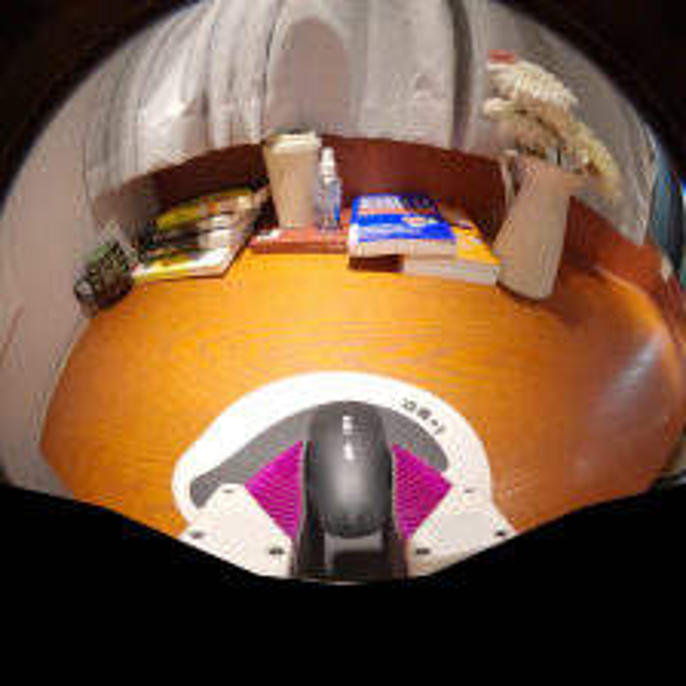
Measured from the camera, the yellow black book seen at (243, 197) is 349 mm away.
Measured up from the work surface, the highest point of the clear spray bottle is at 152 mm.
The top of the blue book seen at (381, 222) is 62 mm above the work surface.
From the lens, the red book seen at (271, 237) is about 398 mm away.
